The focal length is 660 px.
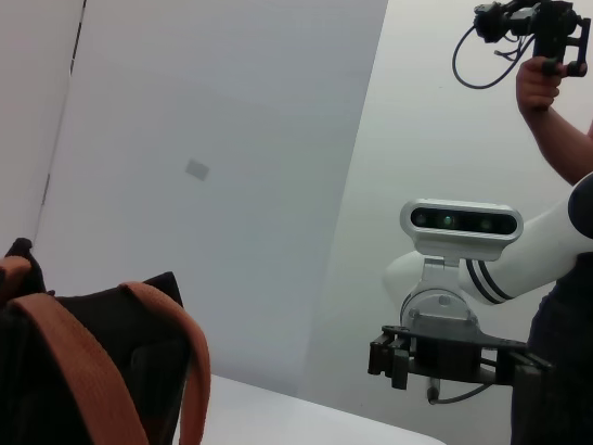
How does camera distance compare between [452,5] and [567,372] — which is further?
[452,5]

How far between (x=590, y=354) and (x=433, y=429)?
3.974ft

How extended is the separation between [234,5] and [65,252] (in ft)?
1.334

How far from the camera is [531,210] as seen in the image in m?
2.228

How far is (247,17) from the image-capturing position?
880 millimetres

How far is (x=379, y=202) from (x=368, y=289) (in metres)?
0.303

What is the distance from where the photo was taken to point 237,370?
2.925 feet

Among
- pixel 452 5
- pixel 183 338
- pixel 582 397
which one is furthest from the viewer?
pixel 452 5

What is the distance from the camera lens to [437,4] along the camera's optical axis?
2.195 meters

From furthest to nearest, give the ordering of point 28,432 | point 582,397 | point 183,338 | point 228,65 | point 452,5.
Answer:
1. point 452,5
2. point 582,397
3. point 228,65
4. point 183,338
5. point 28,432

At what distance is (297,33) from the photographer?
877mm

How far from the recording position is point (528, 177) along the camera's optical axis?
7.289 feet

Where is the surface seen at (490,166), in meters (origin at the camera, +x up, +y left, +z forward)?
(0.186, -0.643, 2.226)

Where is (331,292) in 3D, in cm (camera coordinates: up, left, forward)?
(-24.4, -12.1, 230.8)

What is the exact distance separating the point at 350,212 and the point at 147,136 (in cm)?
143.9

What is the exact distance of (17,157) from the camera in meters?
0.824

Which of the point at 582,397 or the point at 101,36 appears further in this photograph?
the point at 582,397

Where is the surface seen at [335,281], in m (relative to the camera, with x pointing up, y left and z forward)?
(-0.206, -0.136, 2.303)

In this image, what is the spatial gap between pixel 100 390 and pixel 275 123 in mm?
641

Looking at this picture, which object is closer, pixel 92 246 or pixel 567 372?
pixel 92 246

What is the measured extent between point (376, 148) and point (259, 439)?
1.661 metres

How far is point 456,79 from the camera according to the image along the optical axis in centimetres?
219.3

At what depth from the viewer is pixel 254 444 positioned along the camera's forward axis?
2.208 ft
